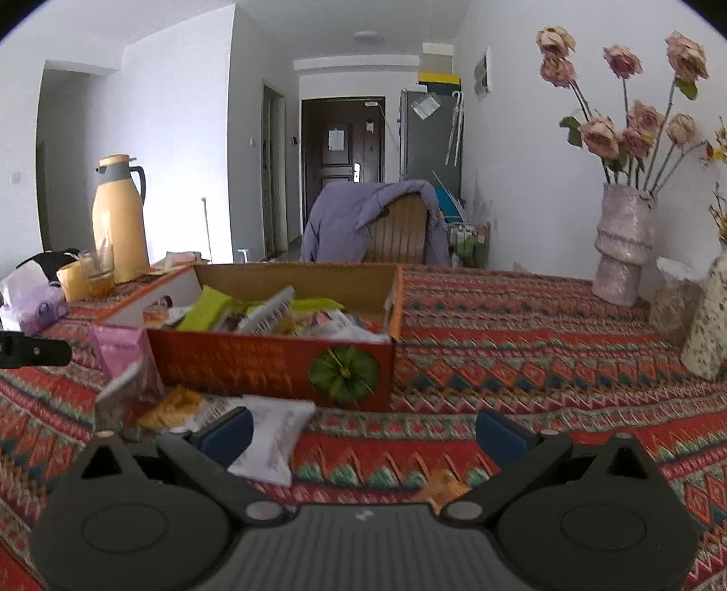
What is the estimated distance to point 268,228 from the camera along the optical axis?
381.7 centimetres

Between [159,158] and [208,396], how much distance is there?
3.191m

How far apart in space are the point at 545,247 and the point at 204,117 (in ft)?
9.177

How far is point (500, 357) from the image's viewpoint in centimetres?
37.0

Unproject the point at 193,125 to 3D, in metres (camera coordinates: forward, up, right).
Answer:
(2.476, 1.540, -1.484)

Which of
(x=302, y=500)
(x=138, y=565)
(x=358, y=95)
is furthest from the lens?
(x=358, y=95)

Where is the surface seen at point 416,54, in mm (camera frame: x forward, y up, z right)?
(3610, 3174, 667)

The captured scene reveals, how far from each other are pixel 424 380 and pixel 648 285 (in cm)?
63.7

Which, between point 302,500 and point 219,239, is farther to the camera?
point 219,239

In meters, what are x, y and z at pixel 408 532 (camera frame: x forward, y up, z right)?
(0.046, -0.039, 0.007)

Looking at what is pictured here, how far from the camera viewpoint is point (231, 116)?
99.97 inches

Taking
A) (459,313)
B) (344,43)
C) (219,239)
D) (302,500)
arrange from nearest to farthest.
1. (302,500)
2. (459,313)
3. (219,239)
4. (344,43)

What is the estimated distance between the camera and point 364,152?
178.85 inches

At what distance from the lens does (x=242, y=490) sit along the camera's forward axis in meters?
0.058

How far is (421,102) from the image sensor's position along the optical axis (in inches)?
107.21

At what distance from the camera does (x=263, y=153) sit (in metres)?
3.488

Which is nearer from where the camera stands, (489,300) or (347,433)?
(347,433)

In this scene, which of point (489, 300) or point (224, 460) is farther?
point (489, 300)

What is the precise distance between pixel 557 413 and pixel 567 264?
94.8 centimetres

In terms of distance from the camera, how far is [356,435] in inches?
10.05

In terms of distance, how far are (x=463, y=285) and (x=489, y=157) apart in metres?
1.740

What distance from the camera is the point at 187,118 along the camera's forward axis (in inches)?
96.59

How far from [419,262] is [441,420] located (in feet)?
3.396
